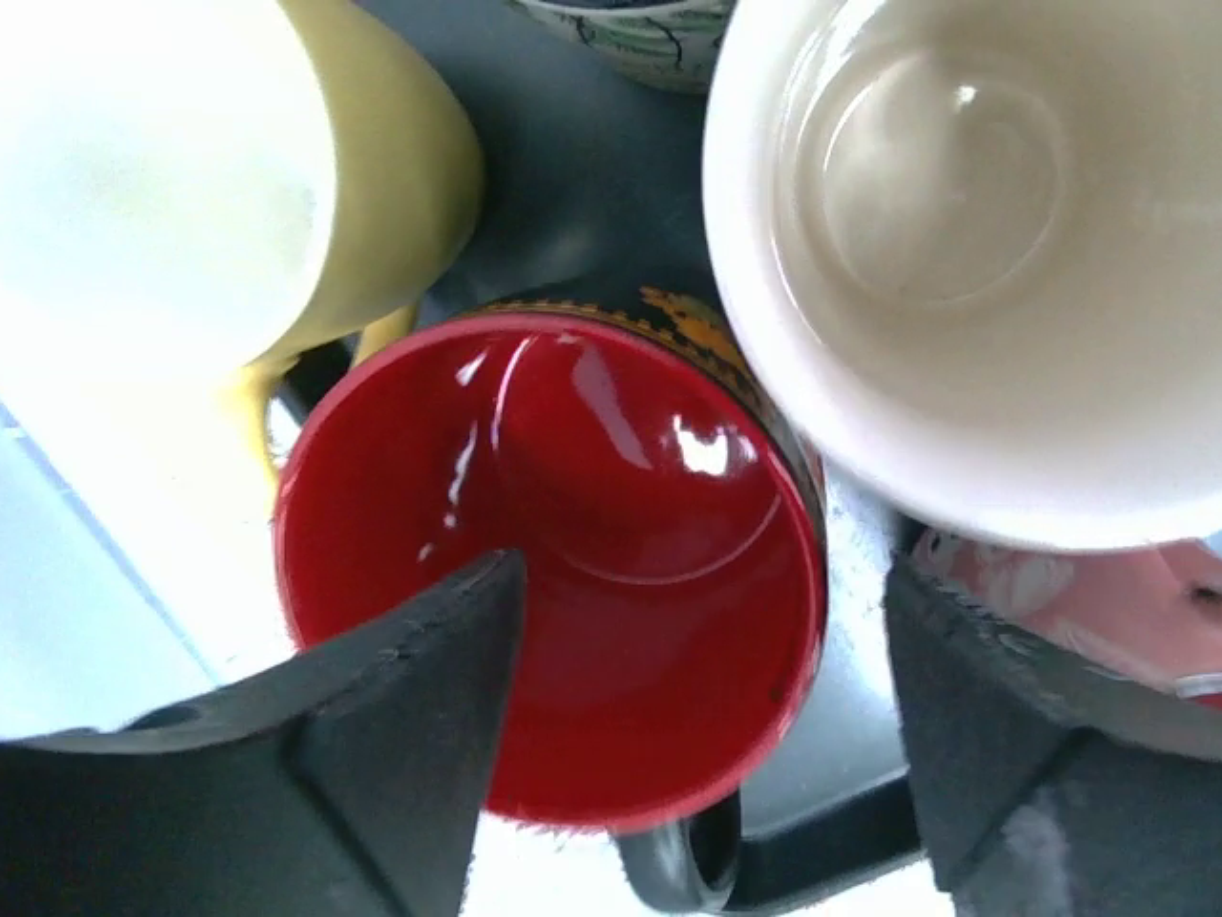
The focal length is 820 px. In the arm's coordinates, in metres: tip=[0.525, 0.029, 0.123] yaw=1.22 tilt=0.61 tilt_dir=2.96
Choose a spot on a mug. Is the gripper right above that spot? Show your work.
Mug: pixel (562, 430)
Going straight down, the gripper lands at: (738, 448)
Gap right in the picture ≈ -0.052 m
Gap up in the picture ≈ 0.003 m
Picture right, in the arm's axes = (cos(yaw), sin(yaw)) = (cos(1.22), sin(1.22)) = (0.344, 0.939)
Picture up, in the arm's axes = (-sin(yaw), cos(yaw)) = (-0.939, 0.344)
Move = gap right · picture right + gap up · picture up = -0.052 · (0.344, 0.939) + 0.003 · (-0.939, 0.344) = (-0.021, -0.048) m
New position = tip + move = (0.525, 0.029) + (-0.021, -0.048) = (0.504, -0.019) m
Distance to move = √((-0.021)² + (-0.048)²) = 0.052 m
Lined up (within 0.02 m)? 0.052 ≥ 0.02, so no
